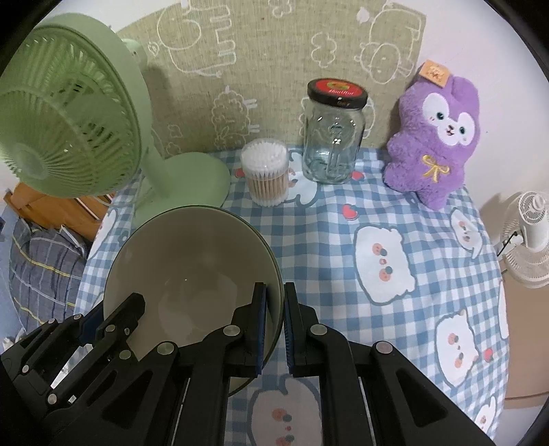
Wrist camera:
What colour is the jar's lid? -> The jar's lid is red and black.
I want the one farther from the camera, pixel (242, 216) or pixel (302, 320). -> It's pixel (242, 216).
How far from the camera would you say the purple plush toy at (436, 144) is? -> Maybe 196 mm.
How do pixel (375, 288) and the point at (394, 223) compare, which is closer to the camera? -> pixel (375, 288)
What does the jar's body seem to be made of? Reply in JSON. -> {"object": "jar body", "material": "glass"}
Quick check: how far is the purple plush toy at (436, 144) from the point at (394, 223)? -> 128 mm
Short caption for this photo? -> Robot gripper over a checkered tablecloth
